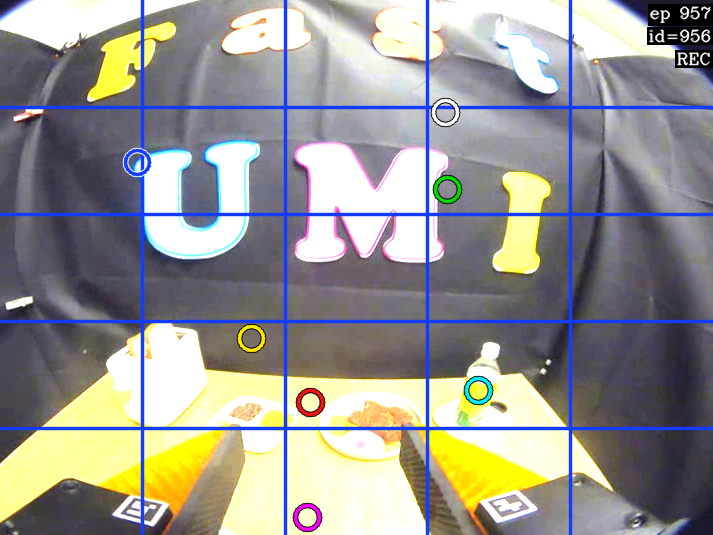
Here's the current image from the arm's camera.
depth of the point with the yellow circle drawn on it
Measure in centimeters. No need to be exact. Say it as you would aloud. Eighty centimetres
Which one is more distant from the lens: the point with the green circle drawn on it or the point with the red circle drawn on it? The point with the green circle drawn on it
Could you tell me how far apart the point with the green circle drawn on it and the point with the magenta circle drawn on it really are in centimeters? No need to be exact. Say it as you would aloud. Eighty-three centimetres
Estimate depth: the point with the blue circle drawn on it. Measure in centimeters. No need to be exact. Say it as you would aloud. Sixty-nine centimetres
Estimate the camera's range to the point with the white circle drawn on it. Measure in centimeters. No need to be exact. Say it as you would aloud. Seventy-six centimetres
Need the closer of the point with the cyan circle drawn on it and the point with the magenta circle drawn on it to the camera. The point with the magenta circle drawn on it
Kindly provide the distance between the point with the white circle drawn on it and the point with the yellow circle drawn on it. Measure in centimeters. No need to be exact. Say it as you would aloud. Eighty-six centimetres
